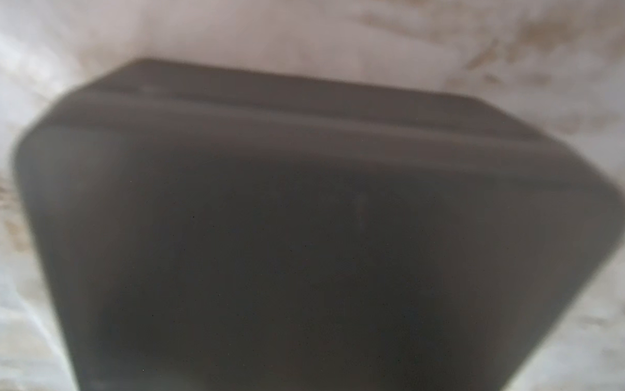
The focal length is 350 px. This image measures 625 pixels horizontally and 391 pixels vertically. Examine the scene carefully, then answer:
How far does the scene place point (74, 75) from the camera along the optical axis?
0.053m

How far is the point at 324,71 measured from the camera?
57mm

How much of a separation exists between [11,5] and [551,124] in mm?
89

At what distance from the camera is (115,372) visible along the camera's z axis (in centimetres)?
4.8

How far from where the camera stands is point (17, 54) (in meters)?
0.050

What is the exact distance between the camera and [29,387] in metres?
0.094

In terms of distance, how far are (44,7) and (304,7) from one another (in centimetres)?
4.0

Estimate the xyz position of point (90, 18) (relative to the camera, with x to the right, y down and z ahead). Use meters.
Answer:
(-0.034, -0.026, 0.049)

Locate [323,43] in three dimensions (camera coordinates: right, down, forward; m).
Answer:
(0.001, -0.022, 0.055)

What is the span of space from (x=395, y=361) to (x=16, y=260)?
81 mm

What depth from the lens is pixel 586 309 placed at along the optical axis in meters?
0.091

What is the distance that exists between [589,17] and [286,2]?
0.045 m

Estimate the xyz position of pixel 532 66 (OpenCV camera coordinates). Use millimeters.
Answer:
(34, -19, 60)

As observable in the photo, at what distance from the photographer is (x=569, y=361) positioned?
4.02 inches

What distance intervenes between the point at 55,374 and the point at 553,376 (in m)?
0.137

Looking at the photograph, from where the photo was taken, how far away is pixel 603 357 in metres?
0.102

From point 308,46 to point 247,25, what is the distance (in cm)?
1.0

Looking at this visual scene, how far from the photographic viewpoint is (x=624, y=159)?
0.071 m
